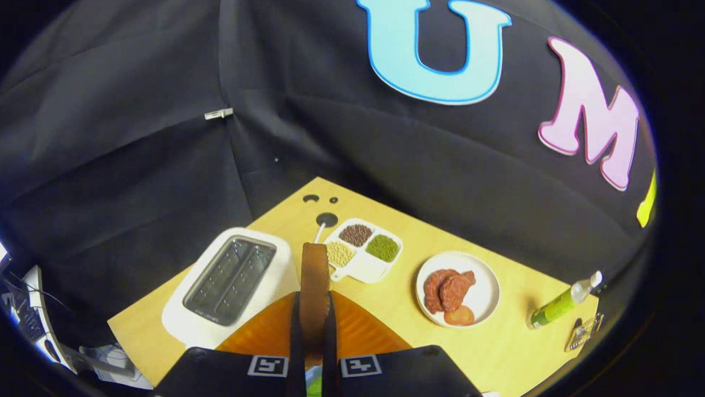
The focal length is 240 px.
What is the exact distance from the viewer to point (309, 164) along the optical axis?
0.79m

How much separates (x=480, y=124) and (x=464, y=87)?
0.10 meters

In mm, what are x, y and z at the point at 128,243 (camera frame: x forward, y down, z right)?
(521, 182, -760)

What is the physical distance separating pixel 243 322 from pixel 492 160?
0.56 m

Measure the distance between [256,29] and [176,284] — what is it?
2.766 ft

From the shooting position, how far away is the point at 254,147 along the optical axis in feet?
2.69

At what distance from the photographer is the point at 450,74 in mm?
391

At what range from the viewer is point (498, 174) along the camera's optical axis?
466mm

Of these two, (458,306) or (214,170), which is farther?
(214,170)

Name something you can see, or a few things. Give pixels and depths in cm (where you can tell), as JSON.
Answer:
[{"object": "light wooden tabletop", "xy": [498, 348]}, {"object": "white divided tray", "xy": [365, 252], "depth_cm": 49.4}, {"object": "thin brown toasted bread slice", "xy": [316, 277], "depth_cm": 12.5}, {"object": "clear cap", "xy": [596, 278]}, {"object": "round white plate", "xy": [459, 288], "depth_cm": 41.3}]

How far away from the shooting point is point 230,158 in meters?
0.79

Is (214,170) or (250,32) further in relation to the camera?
(214,170)

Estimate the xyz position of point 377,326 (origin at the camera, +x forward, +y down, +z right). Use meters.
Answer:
(0.100, 0.072, 0.015)

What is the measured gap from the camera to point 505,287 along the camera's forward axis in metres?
0.44

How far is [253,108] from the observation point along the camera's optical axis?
2.322 ft

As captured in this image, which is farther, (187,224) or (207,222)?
(207,222)

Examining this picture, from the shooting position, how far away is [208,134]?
0.68 metres

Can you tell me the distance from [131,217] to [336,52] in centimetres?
84.8
